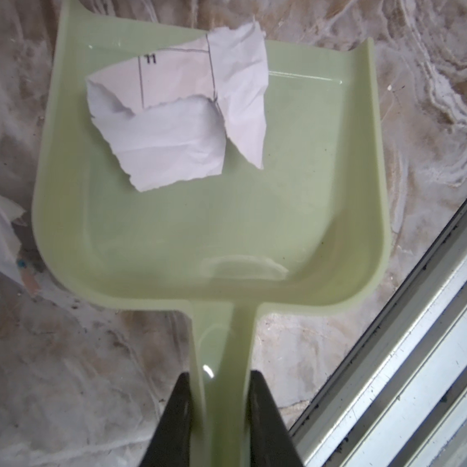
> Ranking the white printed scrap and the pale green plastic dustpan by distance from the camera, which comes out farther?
pale green plastic dustpan
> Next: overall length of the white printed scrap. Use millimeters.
63
